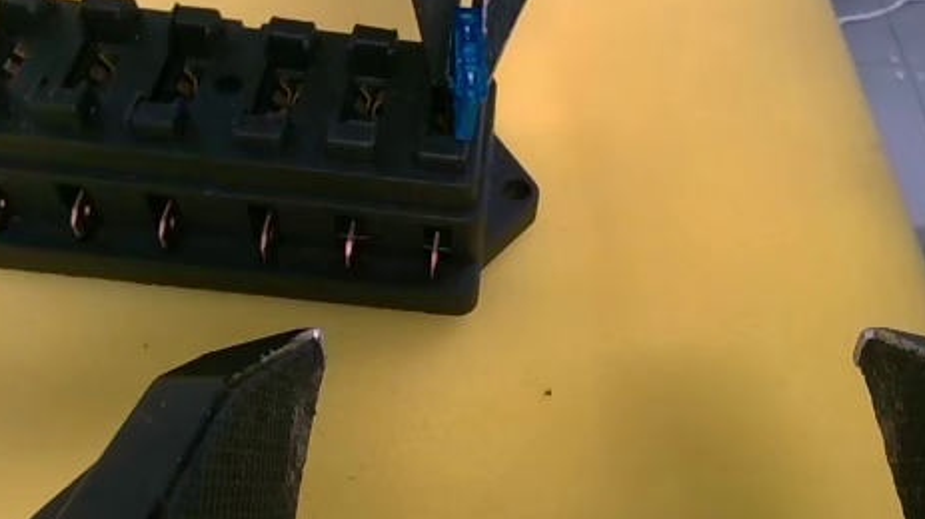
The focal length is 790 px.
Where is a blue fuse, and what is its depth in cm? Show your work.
Location: (472, 74)
Edge pixels: (471, 8), (471, 138)
Apparent size = 138 - 8 = 130 px
Physical size: about 2.0 cm
Depth = focal length * physical size / apparent size = 790 * 2.0 / 130 = 12.2 cm
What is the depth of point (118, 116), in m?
0.128
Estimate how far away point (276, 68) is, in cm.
14.0
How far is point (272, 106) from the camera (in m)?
0.137
